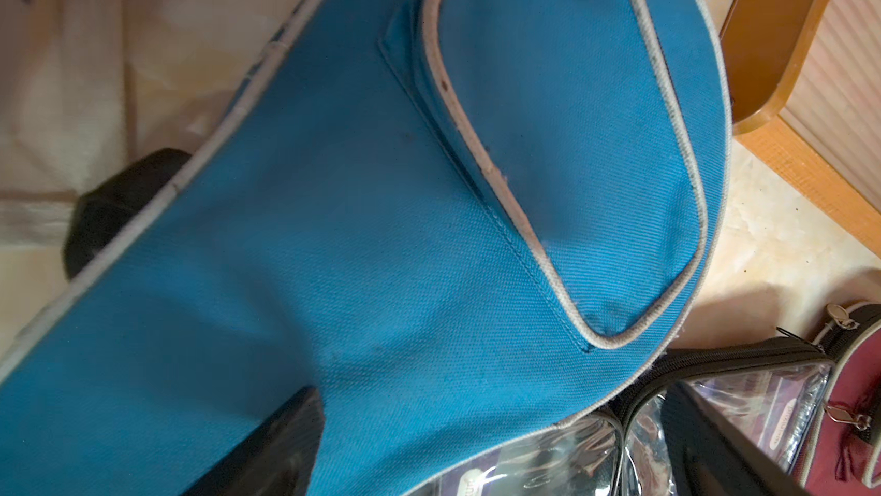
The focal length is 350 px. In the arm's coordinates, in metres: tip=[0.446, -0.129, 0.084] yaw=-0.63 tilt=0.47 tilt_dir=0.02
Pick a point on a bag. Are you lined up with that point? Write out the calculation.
Bag: pixel (878, 418)
Where the gripper would land: (471, 369)
Gap right in the picture: about 0.306 m
Gap up in the picture: about -0.120 m
Picture right, in the arm's axes = (cos(yaw), sin(yaw)) = (cos(-0.63), sin(-0.63)) = (0.808, -0.589)
Picture up, in the arm's axes = (-sin(yaw), cos(yaw)) = (0.589, 0.808)
Move = gap right * picture right + gap up * picture up = 0.306 * (0.808, -0.589) + (-0.120) * (0.589, 0.808) = (0.177, -0.277) m
Target = tip + move = (0.446, -0.129) + (0.177, -0.277) = (0.623, -0.406) m
Length of the move = sqrt(0.177^2 + (-0.277)^2) = 0.329 m
Lined up (within 0.02 m)? 0.329 >= 0.02, so no
